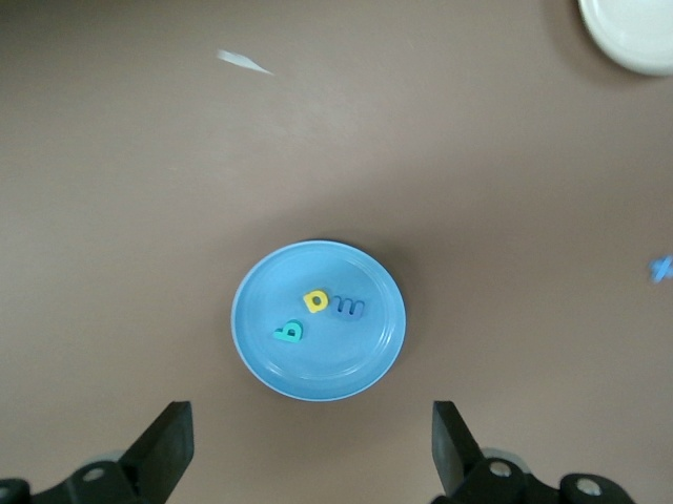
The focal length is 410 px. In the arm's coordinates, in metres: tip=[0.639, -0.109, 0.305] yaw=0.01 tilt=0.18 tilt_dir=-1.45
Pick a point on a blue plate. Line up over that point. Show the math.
Blue plate: at (314, 366)
Spot straight below the gripper: (324, 243)
Offset right in the image: about -0.017 m
Offset up in the image: about -0.156 m
Image right, in the arm's axes = (cos(yaw), sin(yaw)) = (cos(0.01), sin(0.01)) = (1.000, 0.010)
Image up, in the arm's axes = (-sin(yaw), cos(yaw)) = (-0.010, 1.000)
Move = offset right * image right + offset up * image up = -0.017 * (1.000, 0.010) + (-0.156) * (-0.010, 1.000) = (-0.015, -0.156) m
New position = tip + move = (0.639, -0.109) + (-0.015, -0.156) = (0.624, -0.265) m
Length of the move = sqrt((-0.015)^2 + (-0.156)^2) = 0.157 m
Lined up before moving (within 0.02 m)? 0.157 >= 0.02, so no
